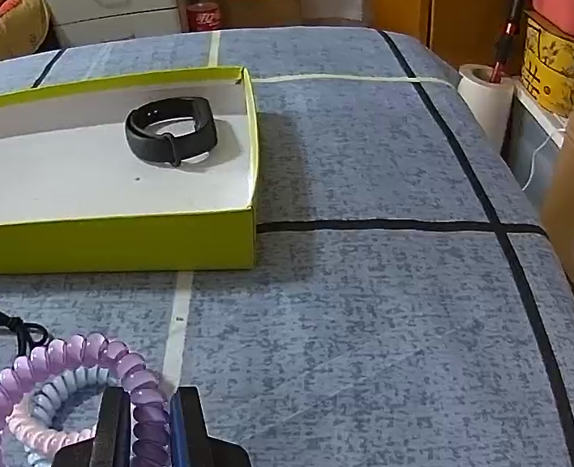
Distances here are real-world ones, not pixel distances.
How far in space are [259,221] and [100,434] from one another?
163 mm

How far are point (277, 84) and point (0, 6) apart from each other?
3.939 ft

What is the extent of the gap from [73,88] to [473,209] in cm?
25.9

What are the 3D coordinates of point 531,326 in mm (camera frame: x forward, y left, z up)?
(198, -109, -36)

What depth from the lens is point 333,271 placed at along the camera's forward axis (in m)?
0.218

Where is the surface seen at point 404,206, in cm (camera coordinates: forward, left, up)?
(25.1, -6.1, 1.4)

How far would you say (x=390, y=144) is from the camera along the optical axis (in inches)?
11.63

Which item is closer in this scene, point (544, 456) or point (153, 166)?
point (544, 456)

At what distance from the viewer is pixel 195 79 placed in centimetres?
30.9

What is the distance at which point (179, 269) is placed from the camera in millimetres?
214

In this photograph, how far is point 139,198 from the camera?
0.253m

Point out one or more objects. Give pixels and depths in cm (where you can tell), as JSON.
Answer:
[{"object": "purple coil tie", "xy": [68, 375]}, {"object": "bedspread", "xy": [352, 367], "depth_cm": 18.2}]

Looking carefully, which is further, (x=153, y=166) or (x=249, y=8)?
(x=249, y=8)

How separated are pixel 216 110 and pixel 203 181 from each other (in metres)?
0.076

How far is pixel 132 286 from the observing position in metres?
0.210

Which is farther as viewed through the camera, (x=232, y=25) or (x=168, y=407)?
(x=232, y=25)

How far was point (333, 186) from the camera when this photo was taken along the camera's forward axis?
265mm

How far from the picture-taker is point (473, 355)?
18.5 centimetres
